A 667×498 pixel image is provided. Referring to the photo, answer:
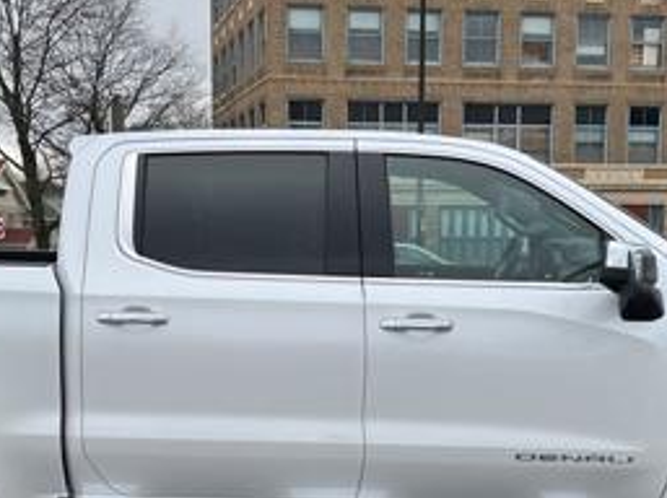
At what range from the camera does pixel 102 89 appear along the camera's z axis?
49.0m

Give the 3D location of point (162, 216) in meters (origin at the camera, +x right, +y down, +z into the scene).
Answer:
(-0.68, -0.13, 5.07)

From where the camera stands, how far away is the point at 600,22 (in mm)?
49734

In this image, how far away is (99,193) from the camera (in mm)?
5112

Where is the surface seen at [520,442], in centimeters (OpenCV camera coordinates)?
(72, 74, 483)

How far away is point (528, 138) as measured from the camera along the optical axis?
1942 inches

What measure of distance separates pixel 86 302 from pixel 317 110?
43966mm

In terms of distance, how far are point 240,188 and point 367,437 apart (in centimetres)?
112

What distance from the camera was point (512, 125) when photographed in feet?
162

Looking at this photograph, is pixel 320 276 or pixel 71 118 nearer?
pixel 320 276

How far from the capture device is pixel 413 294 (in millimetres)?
4859

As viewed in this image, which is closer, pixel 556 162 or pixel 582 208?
pixel 582 208

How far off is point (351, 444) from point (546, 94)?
150 feet

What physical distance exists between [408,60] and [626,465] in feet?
146

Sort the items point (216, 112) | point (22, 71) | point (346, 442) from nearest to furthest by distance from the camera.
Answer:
point (346, 442), point (22, 71), point (216, 112)

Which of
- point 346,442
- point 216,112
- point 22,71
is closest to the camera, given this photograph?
point 346,442

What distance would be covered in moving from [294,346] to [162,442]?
0.64 metres

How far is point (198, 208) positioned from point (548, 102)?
4567 cm

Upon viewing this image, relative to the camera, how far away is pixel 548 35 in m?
49.4

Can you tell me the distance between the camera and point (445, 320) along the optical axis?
4.82m

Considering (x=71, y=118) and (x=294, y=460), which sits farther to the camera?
(x=71, y=118)

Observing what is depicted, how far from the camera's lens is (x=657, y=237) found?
16.6 feet

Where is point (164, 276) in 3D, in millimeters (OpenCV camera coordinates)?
(-658, 107, 4937)
